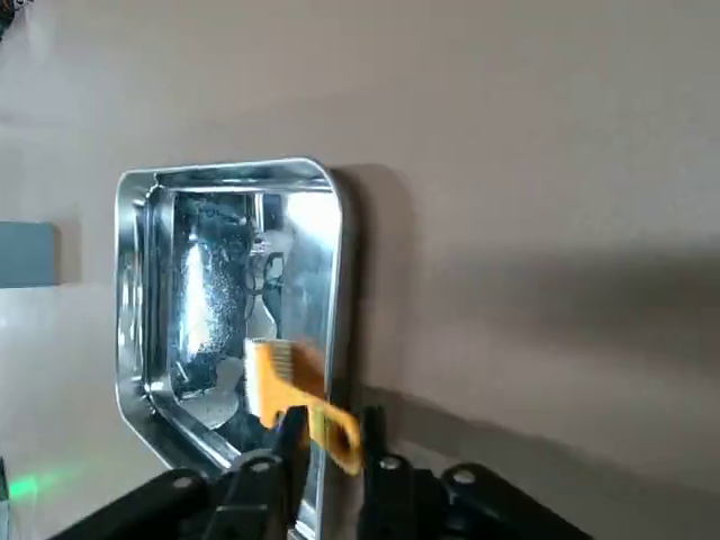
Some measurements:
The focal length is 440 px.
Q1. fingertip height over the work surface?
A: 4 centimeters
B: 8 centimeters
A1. A

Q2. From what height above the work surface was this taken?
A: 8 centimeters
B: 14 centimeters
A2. B

